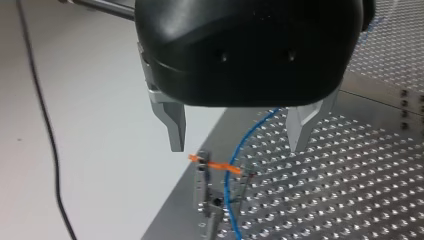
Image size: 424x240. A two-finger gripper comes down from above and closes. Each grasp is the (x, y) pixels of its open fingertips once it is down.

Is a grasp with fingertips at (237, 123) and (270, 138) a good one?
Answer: Yes

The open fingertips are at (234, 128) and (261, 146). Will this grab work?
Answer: Yes

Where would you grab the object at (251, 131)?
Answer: [[242, 128], [260, 139]]

